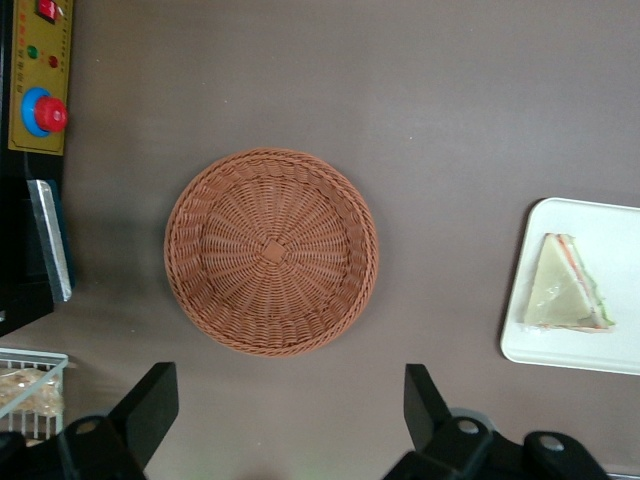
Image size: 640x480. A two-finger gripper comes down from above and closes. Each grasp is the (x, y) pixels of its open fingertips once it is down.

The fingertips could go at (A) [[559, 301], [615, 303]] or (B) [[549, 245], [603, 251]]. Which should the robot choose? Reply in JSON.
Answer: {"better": "A", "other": "slips"}

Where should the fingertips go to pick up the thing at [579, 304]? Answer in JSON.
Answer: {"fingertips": [[564, 331], [608, 293]]}

